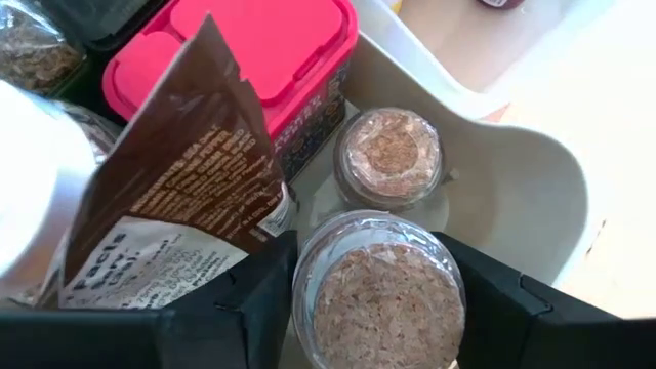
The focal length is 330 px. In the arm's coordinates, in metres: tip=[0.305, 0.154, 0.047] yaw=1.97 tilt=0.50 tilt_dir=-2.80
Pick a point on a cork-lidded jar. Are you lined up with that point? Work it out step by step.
Cork-lidded jar: pixel (381, 295)
Going straight down, the gripper lands at: (361, 245)
Offset right in the image ≈ -0.002 m
Offset up in the image ≈ -0.008 m
Image right, in the arm's axes = (cos(yaw), sin(yaw)) = (cos(1.97), sin(1.97)) = (-0.389, 0.921)
Image up, in the arm's axes = (-sin(yaw), cos(yaw)) = (-0.921, -0.389)
Move = offset right × image right + offset up × image up = -0.002 × (-0.389, 0.921) + (-0.008) × (-0.921, -0.389) = (0.008, 0.001) m
Goal = tip + move = (0.305, 0.154) + (0.008, 0.001) = (0.313, 0.155) m
Distance to move = √(0.008² + 0.001²) = 0.008 m
Lined up (within 0.02 m)? 0.008 < 0.02, so yes
